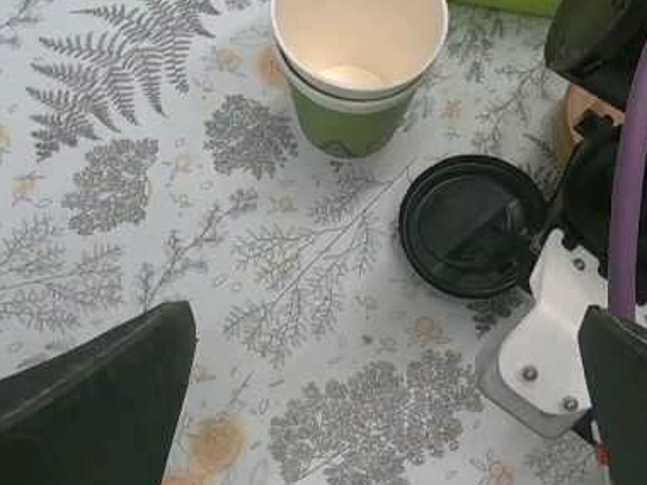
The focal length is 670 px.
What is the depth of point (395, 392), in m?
0.405
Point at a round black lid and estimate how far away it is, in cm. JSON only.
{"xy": [472, 210], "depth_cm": 42.9}
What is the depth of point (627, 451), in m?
0.122
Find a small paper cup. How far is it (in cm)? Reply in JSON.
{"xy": [360, 12], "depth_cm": 38.3}
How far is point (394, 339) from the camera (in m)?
0.414
